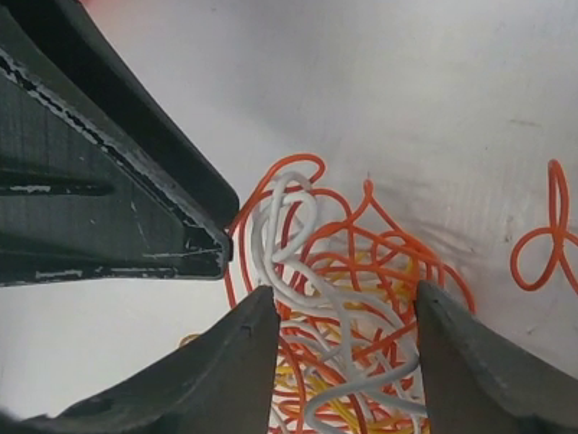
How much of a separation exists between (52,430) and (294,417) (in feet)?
0.589

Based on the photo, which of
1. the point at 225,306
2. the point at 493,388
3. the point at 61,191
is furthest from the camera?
the point at 225,306

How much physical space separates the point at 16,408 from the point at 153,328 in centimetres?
17.8

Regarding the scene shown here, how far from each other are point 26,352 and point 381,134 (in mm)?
315

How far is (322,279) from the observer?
0.181m

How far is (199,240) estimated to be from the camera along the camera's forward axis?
0.485 ft

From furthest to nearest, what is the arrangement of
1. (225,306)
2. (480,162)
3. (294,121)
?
(225,306) → (294,121) → (480,162)

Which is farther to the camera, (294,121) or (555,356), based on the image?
(294,121)

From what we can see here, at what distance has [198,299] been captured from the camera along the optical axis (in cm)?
27.8

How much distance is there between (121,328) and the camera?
1.060ft

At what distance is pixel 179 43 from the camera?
29.9 centimetres

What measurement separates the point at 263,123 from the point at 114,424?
0.200 meters

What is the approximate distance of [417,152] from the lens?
0.197 m

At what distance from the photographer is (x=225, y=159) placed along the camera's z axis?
0.881 feet

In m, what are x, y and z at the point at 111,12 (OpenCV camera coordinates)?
(-0.104, -0.121, 0.349)

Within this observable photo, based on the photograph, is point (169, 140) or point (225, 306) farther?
point (225, 306)

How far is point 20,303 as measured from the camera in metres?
0.415

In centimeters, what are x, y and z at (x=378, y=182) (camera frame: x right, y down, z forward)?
(3.4, -1.3, 20.8)

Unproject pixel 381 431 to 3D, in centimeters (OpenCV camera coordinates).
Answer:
(3.1, 7.1, 18.3)

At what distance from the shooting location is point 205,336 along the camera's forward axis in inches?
4.32

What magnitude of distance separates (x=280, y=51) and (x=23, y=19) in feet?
0.439

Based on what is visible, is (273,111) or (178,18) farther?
(178,18)

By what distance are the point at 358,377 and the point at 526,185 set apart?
0.081m
